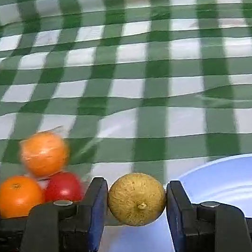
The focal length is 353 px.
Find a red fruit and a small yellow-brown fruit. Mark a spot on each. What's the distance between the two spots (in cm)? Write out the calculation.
Red fruit: at (66, 186), depth ≈ 25.6 cm
Small yellow-brown fruit: at (137, 198), depth ≈ 13.1 cm
Offset across the image ≈ 6.0 cm
Depth offset = 25.6 - 13.1 = 12.5 cm
Straight-line distance = sqrt(offset across the image^2 + depth offset^2) = sqrt(6.0^2 + 12.5^2) = 13.9 cm
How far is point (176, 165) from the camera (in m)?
0.277
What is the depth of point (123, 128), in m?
0.313
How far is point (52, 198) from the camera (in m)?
0.253
